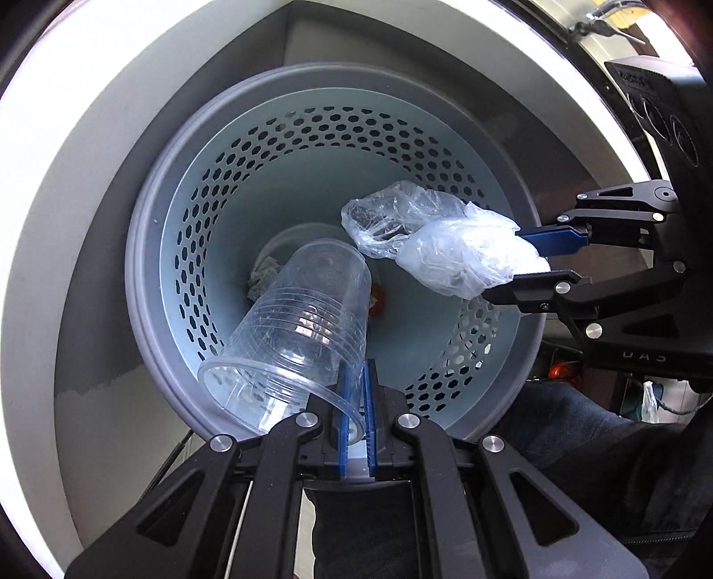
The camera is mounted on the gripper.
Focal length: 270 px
Find the distance between the spot at pixel x=345, y=120 and the camera.
Options: 4.9 inches | 3.4 inches | 7.2 inches
7.2 inches
How far would I have to move to get from the spot at pixel x=315, y=95 to the spot at pixel x=285, y=511 in a straight line?
Options: 16.9 inches | 8.3 inches
8.3 inches
How far does the spot at pixel x=272, y=198 lie from the point of view of this shot?
Options: 17.7 inches | 10.2 inches
10.2 inches
How far is the spot at pixel x=315, y=95 from where the picture was taken?
Options: 5.8 inches | 3.1 inches
5.8 inches
how far away is the spot at pixel x=350, y=390 from the camera in this shot
Options: 3.8 inches | 1.1 inches | 2.0 inches
3.8 inches
Please tell me the depth of the spot at pixel x=144, y=316 as seen from the camera.
Options: 3.8 inches | 5.9 inches | 14.0 inches | 9.1 inches
3.8 inches
Estimate the distance from the camera to the spot at pixel x=285, y=511.
Options: 1.8 inches | 2.7 inches
1.8 inches
Depth estimate for the spot at pixel x=390, y=245, please.
Options: 9.8 inches | 6.4 inches | 15.2 inches
6.4 inches
